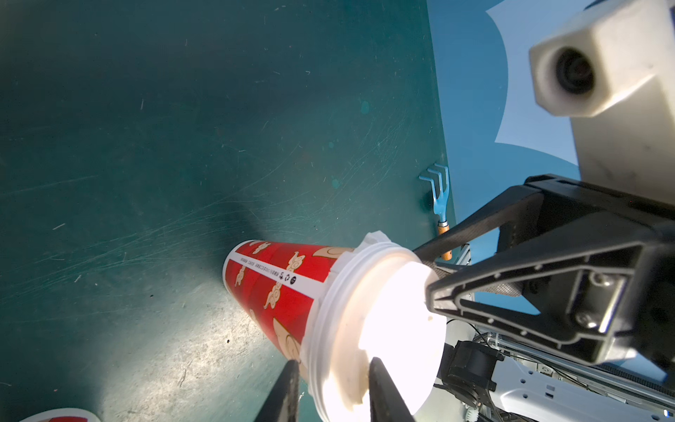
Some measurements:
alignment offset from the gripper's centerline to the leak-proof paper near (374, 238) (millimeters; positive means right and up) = [+21, +29]
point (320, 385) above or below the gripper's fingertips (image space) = below
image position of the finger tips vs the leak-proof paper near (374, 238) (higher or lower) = lower
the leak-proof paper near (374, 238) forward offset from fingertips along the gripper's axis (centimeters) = 4.3
